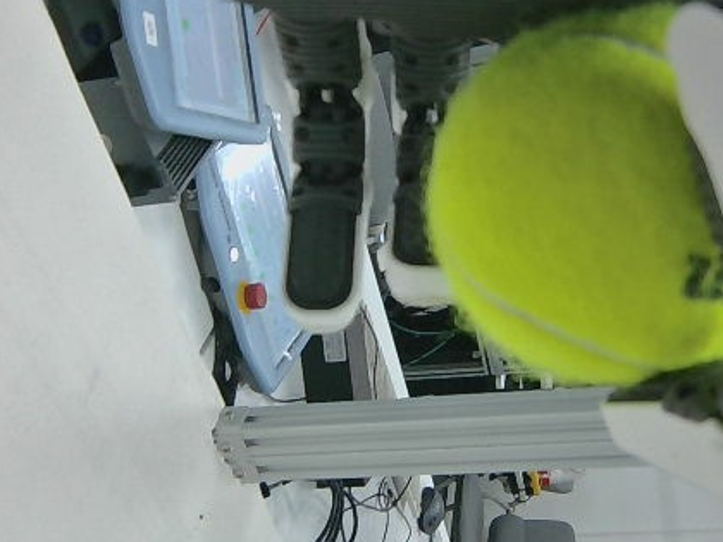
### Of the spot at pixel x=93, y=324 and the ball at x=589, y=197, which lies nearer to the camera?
ball at x=589, y=197

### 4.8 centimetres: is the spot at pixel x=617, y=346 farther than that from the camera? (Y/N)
Y.

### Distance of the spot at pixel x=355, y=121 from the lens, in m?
0.164

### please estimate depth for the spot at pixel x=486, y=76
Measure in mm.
108

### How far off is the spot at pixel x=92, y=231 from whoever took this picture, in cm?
56.1

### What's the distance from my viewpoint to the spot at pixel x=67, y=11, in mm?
687

